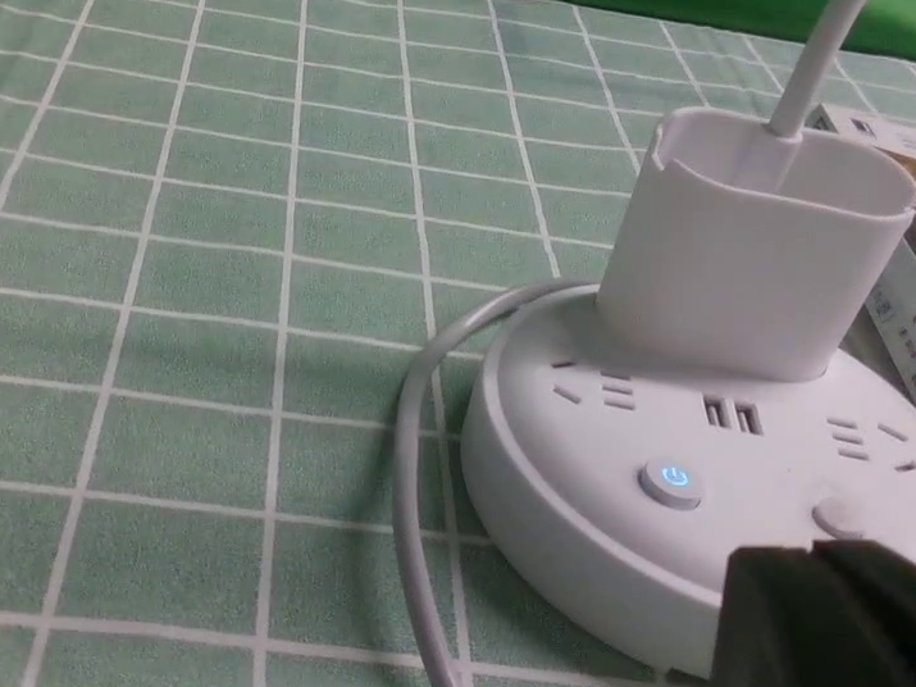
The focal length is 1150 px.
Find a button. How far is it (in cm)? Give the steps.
Position in the image: (669, 482)
Edge pixels: (642, 469), (701, 498)
Span in pixels = √((701 − 642)² + (498 − 469)²) = 66 px
True span ≈ 1.5 cm
Depth = focal length × true span / span in pixels = 1150 × 1.5 / 66 = 26.1 cm
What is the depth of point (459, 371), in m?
0.359
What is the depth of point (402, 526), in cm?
29.1
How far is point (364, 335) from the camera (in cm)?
36.6
